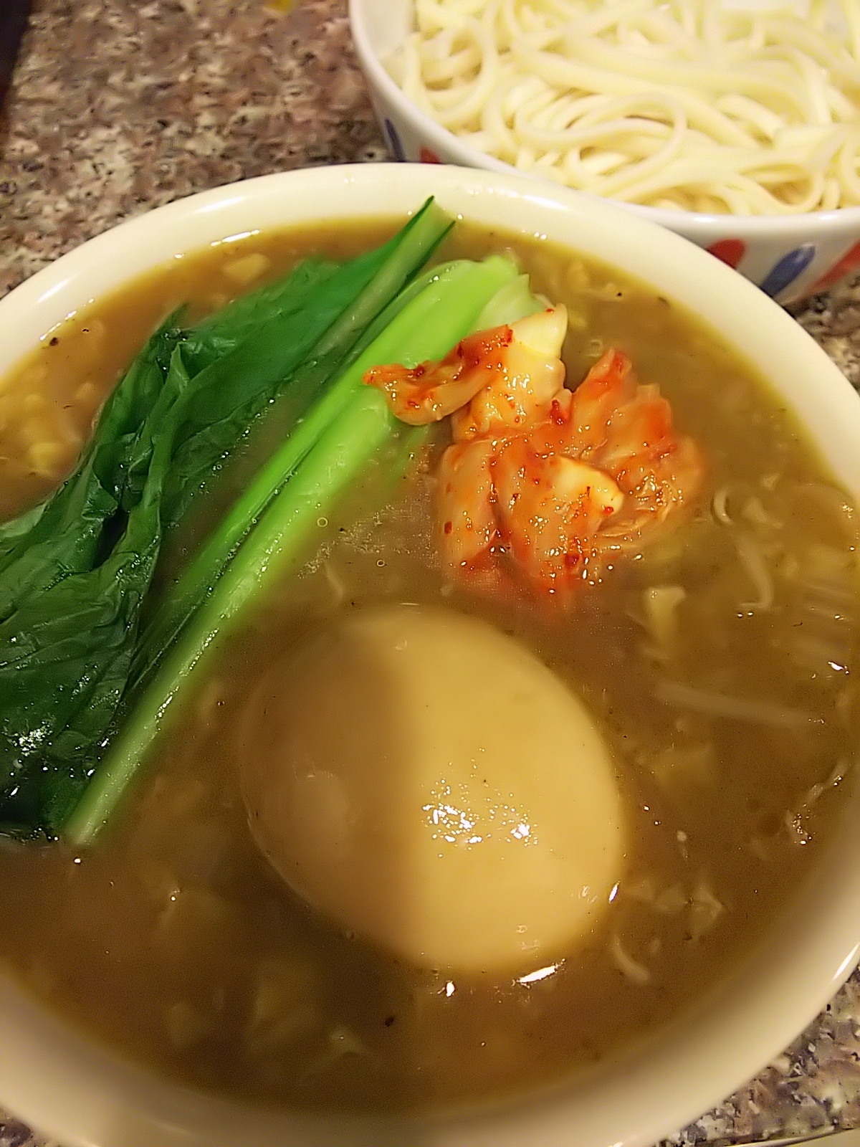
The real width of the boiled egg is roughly 4 cm.
